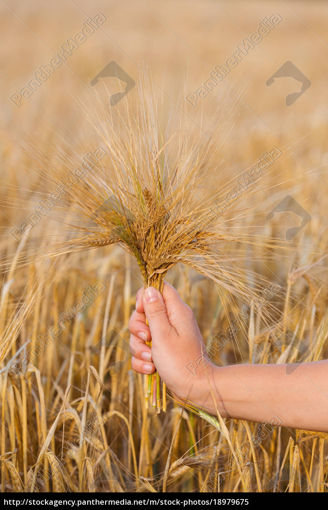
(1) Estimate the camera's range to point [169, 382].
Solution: 56.3 cm
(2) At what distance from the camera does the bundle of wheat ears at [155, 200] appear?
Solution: 55.1 cm
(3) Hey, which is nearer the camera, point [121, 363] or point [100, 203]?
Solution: Point [100, 203]
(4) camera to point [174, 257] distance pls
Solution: 55.6 cm
